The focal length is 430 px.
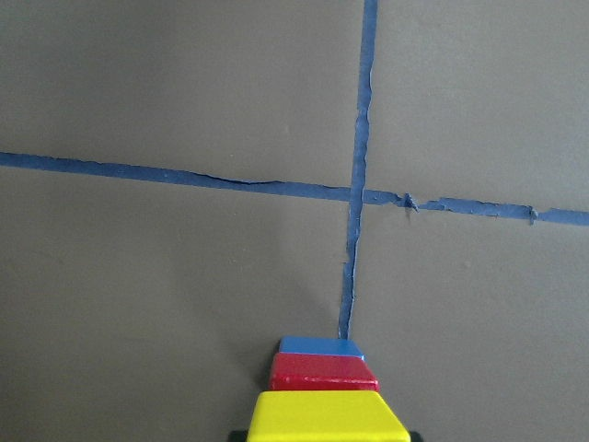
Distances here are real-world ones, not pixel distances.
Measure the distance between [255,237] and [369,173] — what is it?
92mm

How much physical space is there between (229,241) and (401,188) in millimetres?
126

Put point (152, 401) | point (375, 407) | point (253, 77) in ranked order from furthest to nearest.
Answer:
point (253, 77), point (152, 401), point (375, 407)

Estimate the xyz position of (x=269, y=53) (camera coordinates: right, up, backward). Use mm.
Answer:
(-18, 122, -307)

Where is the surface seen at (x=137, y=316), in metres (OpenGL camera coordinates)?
(-0.106, -0.063, -0.290)

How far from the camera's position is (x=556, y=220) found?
0.991 ft

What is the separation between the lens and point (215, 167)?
0.983ft

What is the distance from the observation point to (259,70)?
0.306 meters

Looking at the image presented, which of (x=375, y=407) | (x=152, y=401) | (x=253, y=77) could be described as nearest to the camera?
(x=375, y=407)

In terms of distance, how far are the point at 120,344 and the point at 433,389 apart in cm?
21.3

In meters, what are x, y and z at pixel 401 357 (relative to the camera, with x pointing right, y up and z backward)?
(0.073, -0.091, -0.291)

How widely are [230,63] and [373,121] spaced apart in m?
0.110

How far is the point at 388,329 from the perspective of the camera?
11.53 inches

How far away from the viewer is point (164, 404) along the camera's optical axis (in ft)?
0.935

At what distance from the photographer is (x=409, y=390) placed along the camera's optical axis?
290 mm

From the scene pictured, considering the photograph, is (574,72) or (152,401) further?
(574,72)

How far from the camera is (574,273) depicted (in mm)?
299

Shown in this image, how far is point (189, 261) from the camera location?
0.294 metres

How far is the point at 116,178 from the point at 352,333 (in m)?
0.195

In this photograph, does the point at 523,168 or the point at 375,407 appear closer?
the point at 375,407

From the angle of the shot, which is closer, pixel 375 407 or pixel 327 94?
pixel 375 407

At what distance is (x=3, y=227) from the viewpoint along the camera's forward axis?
0.957 ft

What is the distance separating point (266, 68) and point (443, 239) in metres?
0.174
